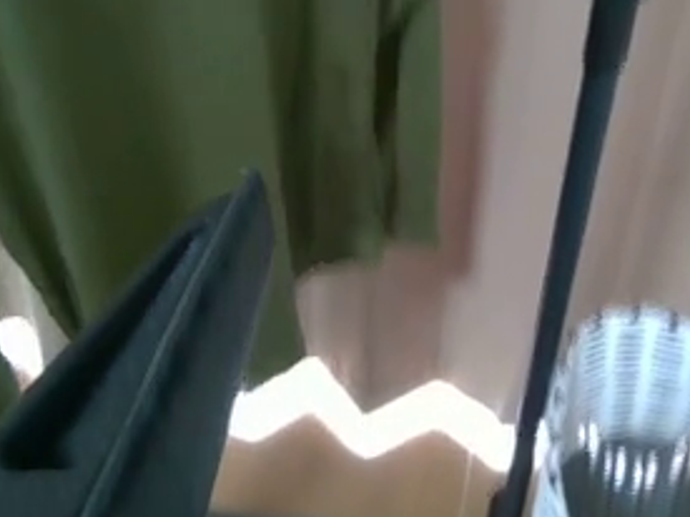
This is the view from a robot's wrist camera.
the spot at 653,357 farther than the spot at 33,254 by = 0.173 m
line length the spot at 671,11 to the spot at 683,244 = 0.294 m
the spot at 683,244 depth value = 0.898 m
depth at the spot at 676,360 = 0.735 m
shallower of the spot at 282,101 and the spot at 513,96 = The spot at 282,101
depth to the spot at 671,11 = 0.719 m
